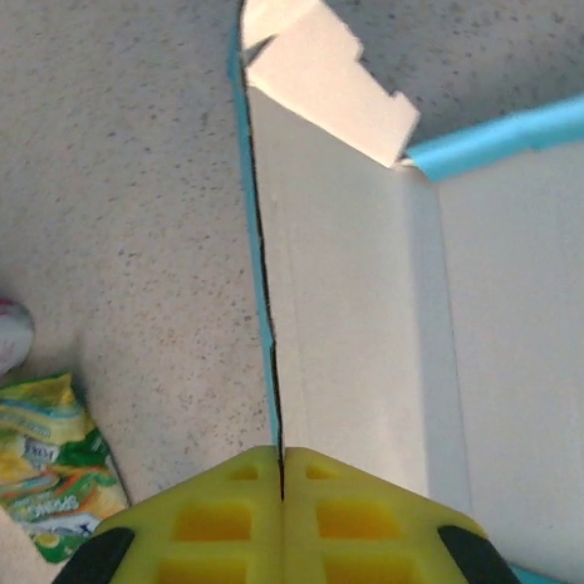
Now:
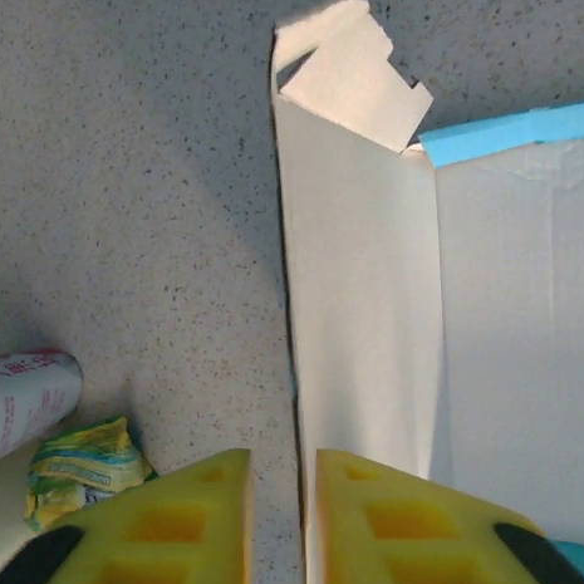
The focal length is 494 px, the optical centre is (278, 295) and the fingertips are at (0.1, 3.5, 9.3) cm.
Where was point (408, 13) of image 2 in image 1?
[375, 9]
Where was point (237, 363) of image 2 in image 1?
[183, 333]
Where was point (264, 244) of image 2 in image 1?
[217, 221]
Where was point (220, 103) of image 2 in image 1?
[187, 75]
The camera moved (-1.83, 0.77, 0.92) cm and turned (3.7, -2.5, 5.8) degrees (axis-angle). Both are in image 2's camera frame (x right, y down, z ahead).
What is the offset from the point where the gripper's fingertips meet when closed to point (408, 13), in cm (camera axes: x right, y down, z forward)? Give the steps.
Same point in image 1: (375, 9)
Lens distortion: small
Corrected for the turn = (375, 9) rotated by (-3.7, 2.5, -5.8) degrees = (367, 39)
Shift in x = 367 - 408 = -41 px
Pixels from centre = 367 - 278 = 89 px
Depth = (focal length · move right - pixels from centre · move ahead) / shift = (494 · (-1.83) - 89 · 0.92) / (-41) = (-904.02 - 81.88) / (-41) = -985.9 / (-41) = 24.0 cm
Right of the camera ≈ 6.4 cm
Down from the camera ≈ -13.9 cm
From the fingertips = (right, down, depth) - fingertips = (6.4, -13.9, 24.0) - (0.1, 3.5, 9.3) = (6.3, -17.4, 14.7) cm
Would closing now pinch that exact spot? no
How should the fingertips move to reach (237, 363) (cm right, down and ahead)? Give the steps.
Same point in image 1: (183, 333)
Lens distortion: small
Corrected for the turn = (183, 333) rotated by (-3.7, 2.5, -5.8) degrees = (210, 373)
Shift in x = 210 - 237 = -27 px
Pixels from centre = 210 - 278 = -68 px
Depth = (focal length · move right - pixels from centre · move ahead) / shift = (494 · (-1.83) - (-68) · 0.92) / (-27) = (-904.02 - (-62.56)) / (-27) = -841.46 / (-27) = 31.2 cm
Right of the camera = (x - centre x) · depth / focal length = (237 - 278) · 31.2 / 494 = -2.6 cm
Down from the camera = (y - centre y) · depth / focal length = (363 - 295) · 31.2 / 494 = 4.3 cm
From the fingertips = (right, down, depth) - fingertips = (-2.6, 4.3, 31.2) - (0.1, 3.5, 9.3) = (-2.7, 0.8, 21.9) cm
Would closing now pinch that exact spot? no
